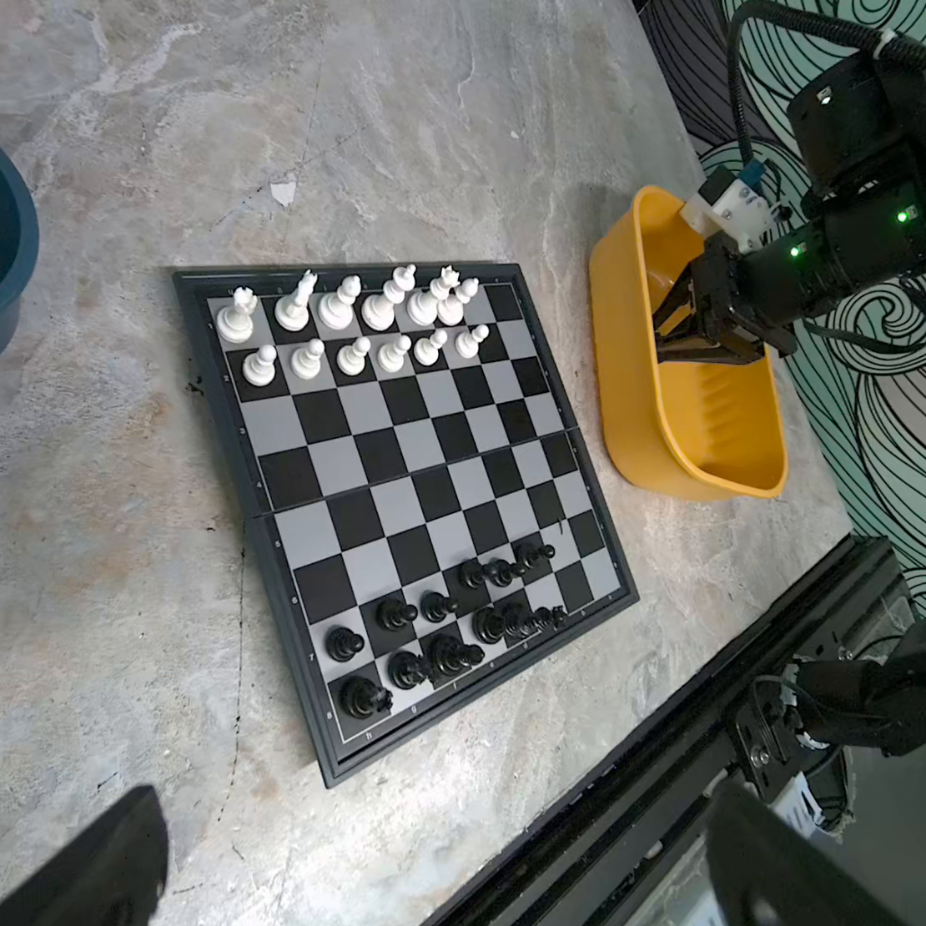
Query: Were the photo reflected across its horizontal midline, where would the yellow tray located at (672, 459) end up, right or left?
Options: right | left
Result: right
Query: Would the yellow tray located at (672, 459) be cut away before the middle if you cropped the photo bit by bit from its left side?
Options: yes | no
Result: no
